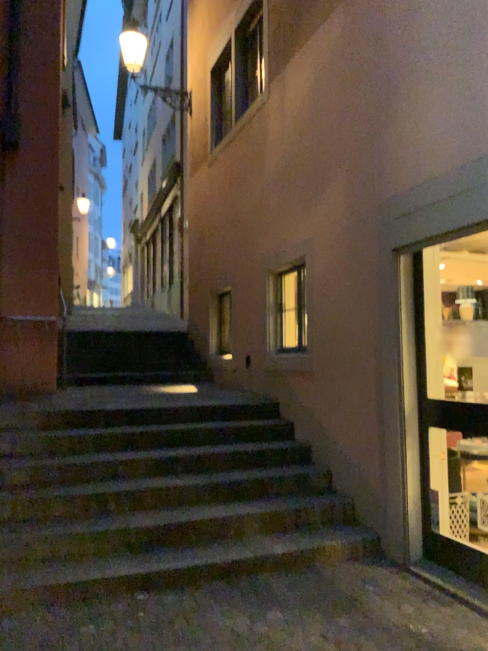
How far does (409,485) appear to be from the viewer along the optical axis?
3.72 m

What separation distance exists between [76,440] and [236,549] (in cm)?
174

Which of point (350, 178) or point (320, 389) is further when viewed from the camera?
point (320, 389)

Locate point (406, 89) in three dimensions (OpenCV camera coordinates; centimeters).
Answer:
(112, -157, 371)

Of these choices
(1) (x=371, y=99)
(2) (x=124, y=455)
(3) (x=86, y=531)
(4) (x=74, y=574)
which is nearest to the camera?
(4) (x=74, y=574)

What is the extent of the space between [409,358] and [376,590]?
1479 millimetres

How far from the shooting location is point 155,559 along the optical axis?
350cm

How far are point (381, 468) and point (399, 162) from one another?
84.9 inches

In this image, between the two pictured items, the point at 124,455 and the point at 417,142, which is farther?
the point at 124,455

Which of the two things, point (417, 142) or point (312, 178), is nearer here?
point (417, 142)

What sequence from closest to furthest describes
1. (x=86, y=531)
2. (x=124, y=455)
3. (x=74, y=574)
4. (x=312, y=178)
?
(x=74, y=574), (x=86, y=531), (x=124, y=455), (x=312, y=178)

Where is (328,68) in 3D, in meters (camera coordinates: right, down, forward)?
(0.75, -2.20, 4.79)

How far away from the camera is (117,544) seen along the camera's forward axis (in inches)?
141

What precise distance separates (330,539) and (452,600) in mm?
920

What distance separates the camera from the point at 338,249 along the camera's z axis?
4.53 m

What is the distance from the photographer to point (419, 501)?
3771 mm

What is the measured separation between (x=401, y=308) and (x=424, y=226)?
599 mm

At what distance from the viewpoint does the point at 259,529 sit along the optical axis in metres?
3.90

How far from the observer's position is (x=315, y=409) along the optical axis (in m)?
4.84

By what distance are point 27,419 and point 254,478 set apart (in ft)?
6.63

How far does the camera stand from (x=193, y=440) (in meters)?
4.86

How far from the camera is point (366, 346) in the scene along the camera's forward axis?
4133mm

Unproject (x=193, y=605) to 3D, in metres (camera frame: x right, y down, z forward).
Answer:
(-0.28, 1.61, 3.05)
